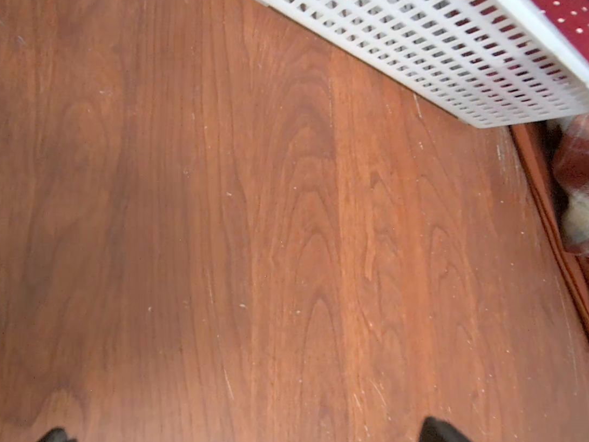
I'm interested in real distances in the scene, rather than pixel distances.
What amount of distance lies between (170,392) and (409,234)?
0.654 feet

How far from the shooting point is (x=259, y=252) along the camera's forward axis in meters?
0.194

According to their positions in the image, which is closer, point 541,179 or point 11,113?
point 11,113

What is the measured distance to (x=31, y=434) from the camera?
0.387ft

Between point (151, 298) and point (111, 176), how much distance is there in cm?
5.4

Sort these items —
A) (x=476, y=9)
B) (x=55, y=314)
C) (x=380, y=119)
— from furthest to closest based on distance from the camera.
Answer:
(x=380, y=119), (x=476, y=9), (x=55, y=314)

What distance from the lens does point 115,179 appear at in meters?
0.154

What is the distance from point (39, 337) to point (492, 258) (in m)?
0.352

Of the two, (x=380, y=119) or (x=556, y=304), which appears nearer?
(x=380, y=119)

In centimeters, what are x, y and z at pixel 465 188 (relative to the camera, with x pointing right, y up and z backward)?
(14.9, 2.7, -34.5)

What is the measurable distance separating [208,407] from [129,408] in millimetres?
35

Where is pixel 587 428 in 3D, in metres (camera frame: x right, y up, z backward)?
(0.294, -0.197, -0.402)

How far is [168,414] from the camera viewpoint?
0.488ft

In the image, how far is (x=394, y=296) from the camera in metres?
0.257

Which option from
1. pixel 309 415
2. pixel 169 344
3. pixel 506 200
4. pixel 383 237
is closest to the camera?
pixel 169 344

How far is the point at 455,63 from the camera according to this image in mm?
273

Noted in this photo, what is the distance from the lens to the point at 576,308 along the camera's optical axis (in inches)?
17.41

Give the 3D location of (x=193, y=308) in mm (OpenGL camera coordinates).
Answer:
(-48, -39, -165)

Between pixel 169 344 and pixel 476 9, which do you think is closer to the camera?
pixel 169 344

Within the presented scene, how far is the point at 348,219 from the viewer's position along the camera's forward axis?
244 millimetres

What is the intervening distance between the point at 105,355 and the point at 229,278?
0.214ft

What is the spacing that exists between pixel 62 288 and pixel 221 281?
70 millimetres

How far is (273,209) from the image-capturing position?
20.7 centimetres
